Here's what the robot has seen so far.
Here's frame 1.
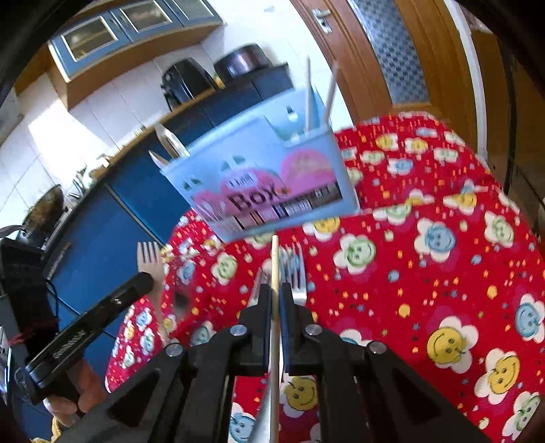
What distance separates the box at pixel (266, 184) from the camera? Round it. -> 0.20 m.
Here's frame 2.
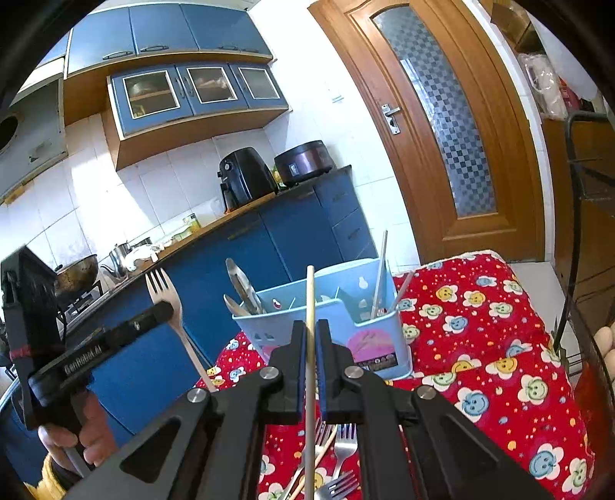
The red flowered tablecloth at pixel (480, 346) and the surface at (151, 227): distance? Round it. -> 1.29 m.
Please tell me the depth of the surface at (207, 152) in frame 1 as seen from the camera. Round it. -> 0.18 m.
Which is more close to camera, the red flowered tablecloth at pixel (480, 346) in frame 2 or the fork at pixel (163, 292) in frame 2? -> The fork.
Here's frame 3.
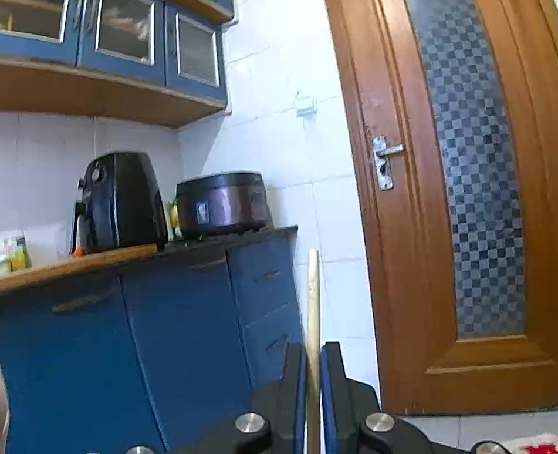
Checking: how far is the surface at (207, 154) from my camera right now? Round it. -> 1.54 m.
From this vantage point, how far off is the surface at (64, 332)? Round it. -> 0.55 m.
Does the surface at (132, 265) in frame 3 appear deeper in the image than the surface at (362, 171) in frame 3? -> No.
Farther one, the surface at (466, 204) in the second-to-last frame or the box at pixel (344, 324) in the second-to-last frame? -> The surface at (466, 204) in the second-to-last frame.
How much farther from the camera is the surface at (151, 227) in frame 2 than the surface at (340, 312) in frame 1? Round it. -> 0.83 m.
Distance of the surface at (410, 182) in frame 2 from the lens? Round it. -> 1.18 m.
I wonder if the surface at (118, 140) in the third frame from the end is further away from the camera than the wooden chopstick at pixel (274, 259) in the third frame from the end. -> Yes.
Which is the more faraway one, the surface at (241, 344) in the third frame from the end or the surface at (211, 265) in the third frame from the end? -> The surface at (211, 265) in the third frame from the end.
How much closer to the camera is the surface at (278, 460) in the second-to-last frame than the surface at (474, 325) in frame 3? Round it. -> 0.87 m.
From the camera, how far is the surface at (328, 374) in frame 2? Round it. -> 0.08 m.
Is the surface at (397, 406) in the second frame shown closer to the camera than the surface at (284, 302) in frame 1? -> Yes.
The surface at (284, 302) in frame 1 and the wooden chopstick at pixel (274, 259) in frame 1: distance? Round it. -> 0.04 m.
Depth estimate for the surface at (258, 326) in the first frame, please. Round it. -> 0.08 m.
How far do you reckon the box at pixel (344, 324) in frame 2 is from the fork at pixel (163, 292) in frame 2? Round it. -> 0.18 m.
